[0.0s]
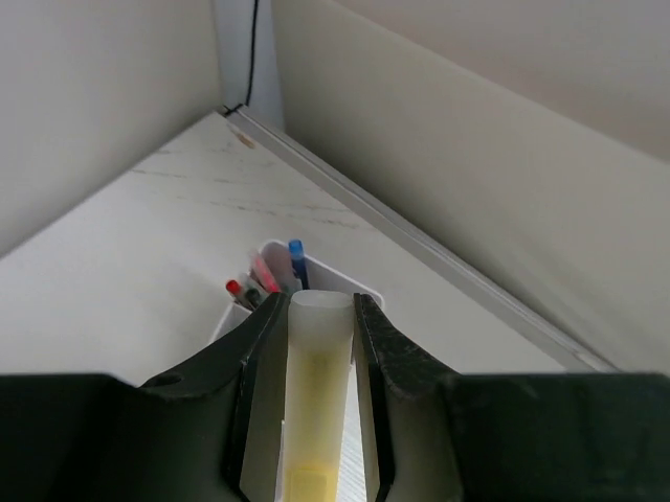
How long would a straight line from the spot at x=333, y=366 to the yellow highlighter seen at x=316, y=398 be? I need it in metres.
Roughly 0.015m.

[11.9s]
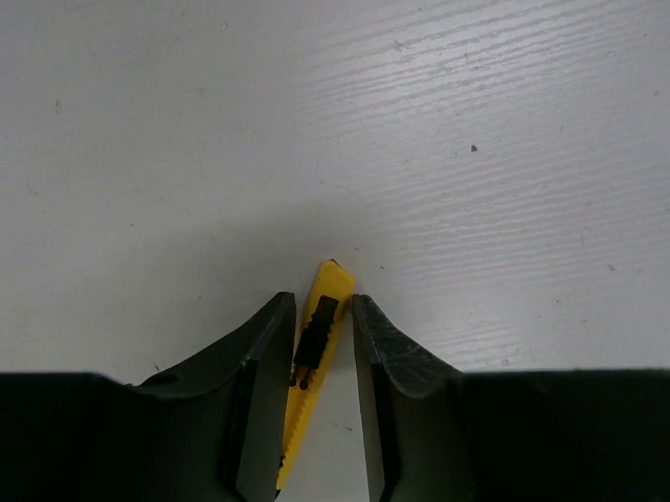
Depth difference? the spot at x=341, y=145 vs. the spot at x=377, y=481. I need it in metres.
Roughly 0.063m.

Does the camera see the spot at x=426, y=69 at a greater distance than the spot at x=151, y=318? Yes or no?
No.

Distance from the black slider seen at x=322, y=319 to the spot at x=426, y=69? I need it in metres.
Roughly 0.092m.

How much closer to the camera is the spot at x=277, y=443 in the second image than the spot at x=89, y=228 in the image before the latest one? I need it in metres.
0.289m.

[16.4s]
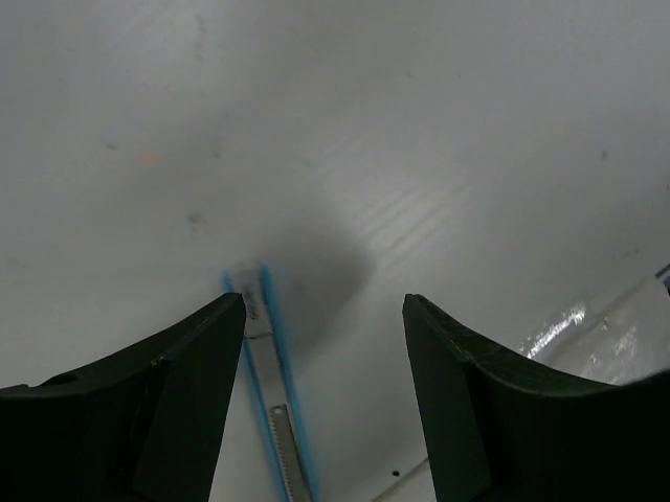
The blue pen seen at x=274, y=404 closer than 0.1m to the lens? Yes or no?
No.

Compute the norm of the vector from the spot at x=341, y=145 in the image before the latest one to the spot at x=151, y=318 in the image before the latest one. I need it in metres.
Roughly 0.096m.

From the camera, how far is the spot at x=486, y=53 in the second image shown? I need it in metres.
Roughly 0.130m.

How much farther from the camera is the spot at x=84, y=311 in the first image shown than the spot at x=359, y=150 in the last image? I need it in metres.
0.205m.

